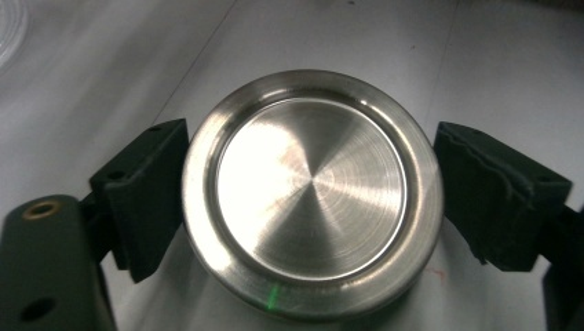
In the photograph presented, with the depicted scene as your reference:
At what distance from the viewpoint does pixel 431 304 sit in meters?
0.088

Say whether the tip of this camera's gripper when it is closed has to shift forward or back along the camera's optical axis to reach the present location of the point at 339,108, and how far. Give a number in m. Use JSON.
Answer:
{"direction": "back", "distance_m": 0.025}

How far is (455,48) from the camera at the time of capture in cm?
12.4

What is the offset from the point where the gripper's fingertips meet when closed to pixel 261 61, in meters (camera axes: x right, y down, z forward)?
(-0.017, -0.037, 0.011)

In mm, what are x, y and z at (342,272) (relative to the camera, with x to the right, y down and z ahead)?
(12, 26, 72)

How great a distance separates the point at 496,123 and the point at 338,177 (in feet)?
0.241

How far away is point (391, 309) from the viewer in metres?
0.086

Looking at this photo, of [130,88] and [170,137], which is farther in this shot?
[130,88]

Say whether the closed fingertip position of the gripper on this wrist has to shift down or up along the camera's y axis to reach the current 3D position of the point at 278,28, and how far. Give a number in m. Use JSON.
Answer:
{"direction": "up", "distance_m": 0.053}

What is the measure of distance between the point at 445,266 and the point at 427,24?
0.101 meters

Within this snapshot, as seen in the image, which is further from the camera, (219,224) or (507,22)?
(507,22)

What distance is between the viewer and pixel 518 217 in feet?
0.198

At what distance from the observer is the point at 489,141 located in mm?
76

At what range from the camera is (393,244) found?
6.9cm

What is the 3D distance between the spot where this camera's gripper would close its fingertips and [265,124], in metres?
0.026

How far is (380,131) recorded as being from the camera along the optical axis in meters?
0.079

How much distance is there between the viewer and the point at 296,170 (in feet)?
0.268

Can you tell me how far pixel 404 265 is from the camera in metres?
0.069

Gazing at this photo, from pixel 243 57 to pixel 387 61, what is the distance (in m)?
0.058

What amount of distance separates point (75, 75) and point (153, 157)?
3.00 inches

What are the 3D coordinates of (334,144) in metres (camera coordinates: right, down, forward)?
(0.011, -0.006, 0.079)

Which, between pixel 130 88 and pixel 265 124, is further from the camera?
pixel 130 88

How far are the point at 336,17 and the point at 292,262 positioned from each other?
10.6cm

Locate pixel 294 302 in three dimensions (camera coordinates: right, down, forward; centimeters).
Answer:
(0.0, 3.1, 6.8)
